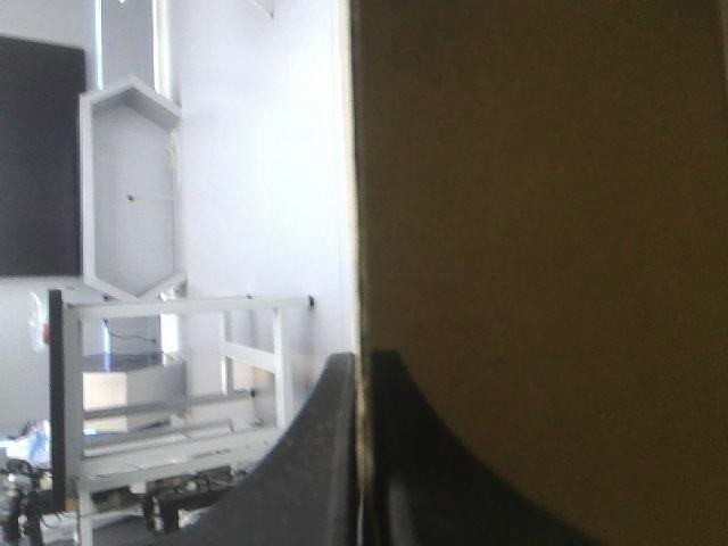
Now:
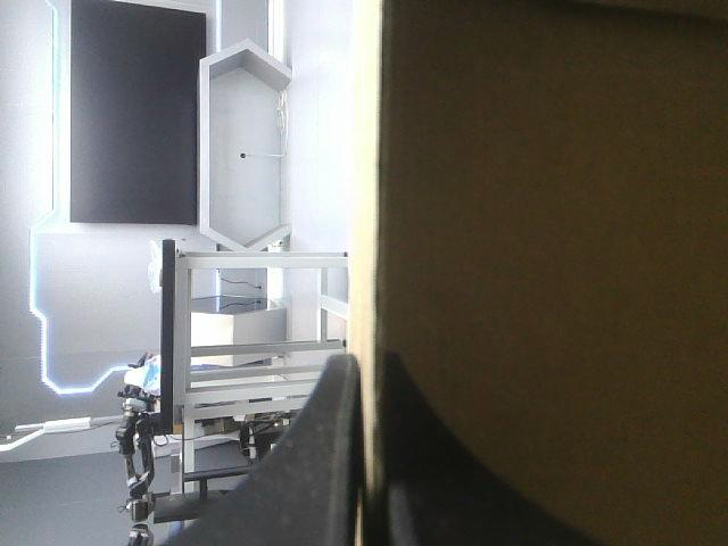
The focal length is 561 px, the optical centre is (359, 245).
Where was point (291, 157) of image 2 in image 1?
[185, 199]
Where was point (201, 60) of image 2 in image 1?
[82, 97]
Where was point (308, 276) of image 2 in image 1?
[209, 324]
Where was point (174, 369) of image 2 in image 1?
[66, 435]
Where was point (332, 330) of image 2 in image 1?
[239, 380]
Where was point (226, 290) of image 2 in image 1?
[116, 346]
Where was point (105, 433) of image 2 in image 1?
out of view
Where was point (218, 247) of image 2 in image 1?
[107, 298]
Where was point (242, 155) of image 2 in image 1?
[130, 198]
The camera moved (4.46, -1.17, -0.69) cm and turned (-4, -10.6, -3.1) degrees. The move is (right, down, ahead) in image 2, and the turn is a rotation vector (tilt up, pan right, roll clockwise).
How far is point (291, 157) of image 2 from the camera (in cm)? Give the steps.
In image 1: (185, 199)
Lens distortion: small
Corrected for the turn = (185, 199) rotated by (4, 10.6, 3.1) degrees = (296, 155)
Shift in x = 296 - 291 = 5 px, too small to triangulate
Depth ≈ 477.7 cm
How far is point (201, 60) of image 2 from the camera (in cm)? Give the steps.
In image 1: (82, 97)
Lens distortion: small
Corrected for the turn = (82, 97) rotated by (4, 10.6, 3.1) degrees = (206, 54)
Shift in y = 54 - 60 = -6 px, too small to triangulate
Depth ≈ 472.7 cm
